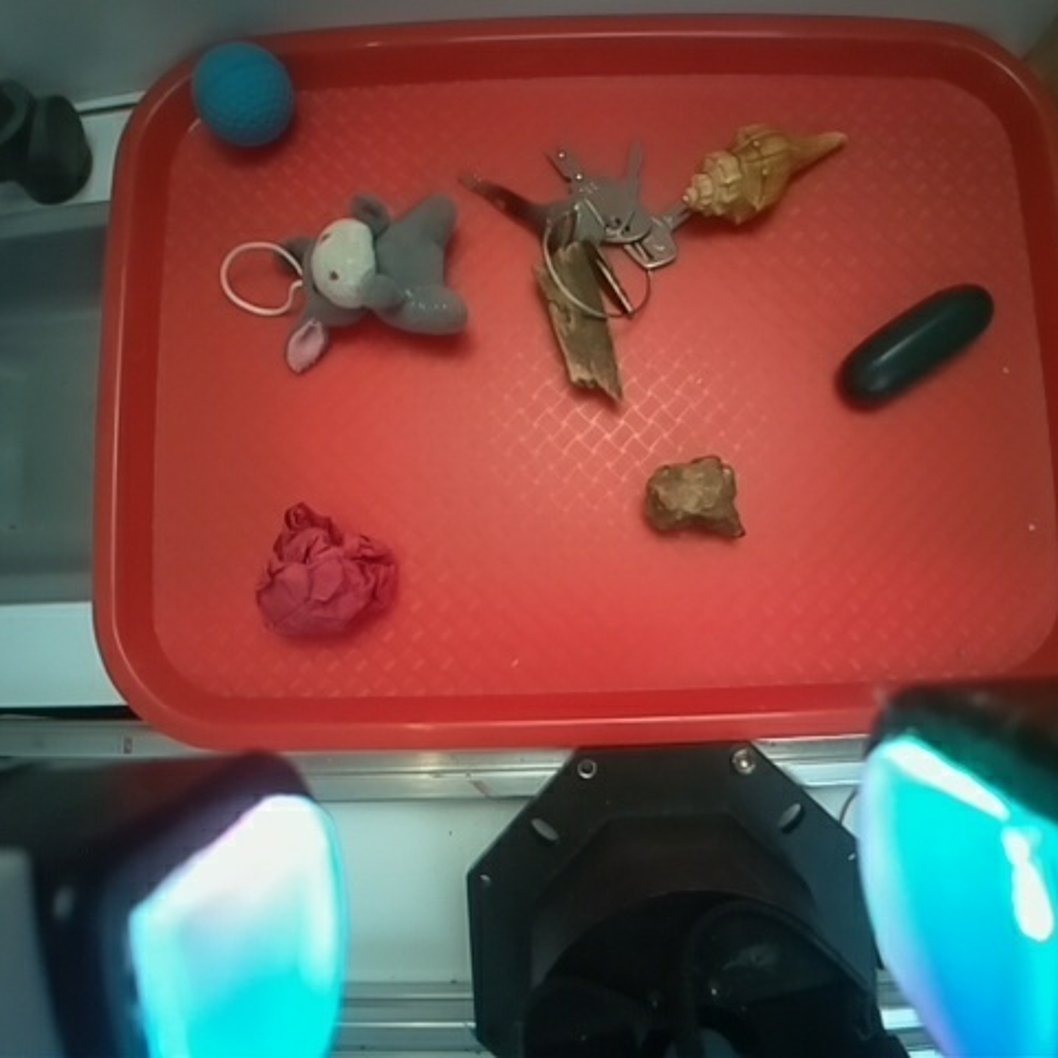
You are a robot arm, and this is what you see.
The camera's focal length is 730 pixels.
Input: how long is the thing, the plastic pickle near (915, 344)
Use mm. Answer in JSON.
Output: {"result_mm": 78}
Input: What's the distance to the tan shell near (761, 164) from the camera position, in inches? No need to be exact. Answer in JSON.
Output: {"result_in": 12}
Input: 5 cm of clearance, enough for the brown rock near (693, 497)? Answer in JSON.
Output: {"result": true}
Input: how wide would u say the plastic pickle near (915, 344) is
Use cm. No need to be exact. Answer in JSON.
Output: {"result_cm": 3}
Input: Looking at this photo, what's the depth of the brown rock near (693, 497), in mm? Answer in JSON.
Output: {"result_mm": 297}
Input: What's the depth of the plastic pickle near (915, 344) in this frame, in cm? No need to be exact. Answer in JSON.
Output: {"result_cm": 30}
